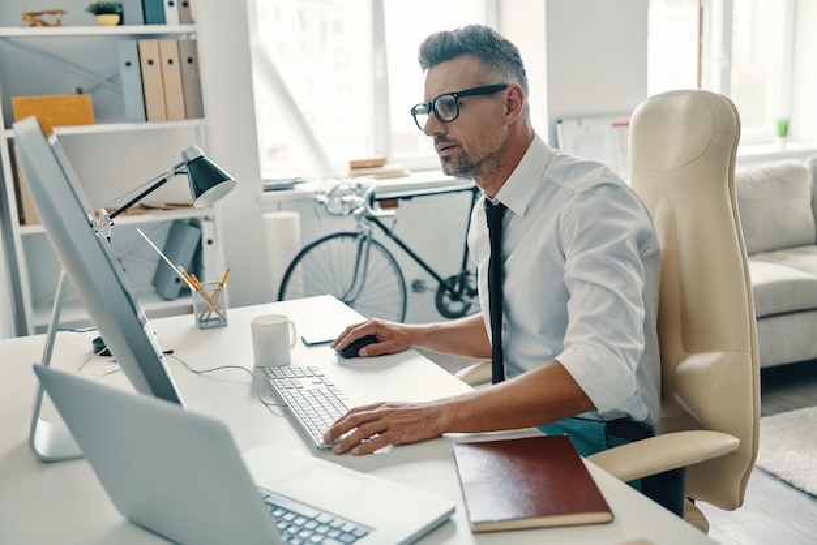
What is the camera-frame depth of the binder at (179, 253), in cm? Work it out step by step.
Edge pixels: (190, 219), (169, 300)
Real span across the view ≈ 35.0 cm
Span in pixels = √((190 - 169)² + (300 - 219)²) = 84 px
Focal length ≈ 830 px
Depth = focal length × real span / span in pixels = 830 × 35.0 / 84 = 345.8 cm
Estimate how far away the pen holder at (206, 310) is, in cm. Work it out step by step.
Edge pixels: (209, 282), (209, 328)
Real span across the view ≈ 10.8 cm
Span in pixels = 328 - 282 = 46 px
Depth = focal length × real span / span in pixels = 830 × 10.8 / 46 = 194.9 cm
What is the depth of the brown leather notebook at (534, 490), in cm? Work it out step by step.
Edge pixels: (460, 491), (594, 479)
Real span across the view ≈ 16.5 cm
Span in pixels = √((594 - 460)² + (491 - 479)²) = 135 px
Depth = focal length × real span / span in pixels = 830 × 16.5 / 135 = 101.4 cm
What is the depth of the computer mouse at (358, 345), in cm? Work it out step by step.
Edge pixels: (342, 358), (375, 335)
Real span across the view ≈ 8.0 cm
Span in pixels = √((375 - 342)² + (358 - 335)²) = 40 px
Depth = focal length × real span / span in pixels = 830 × 8.0 / 40 = 166.0 cm
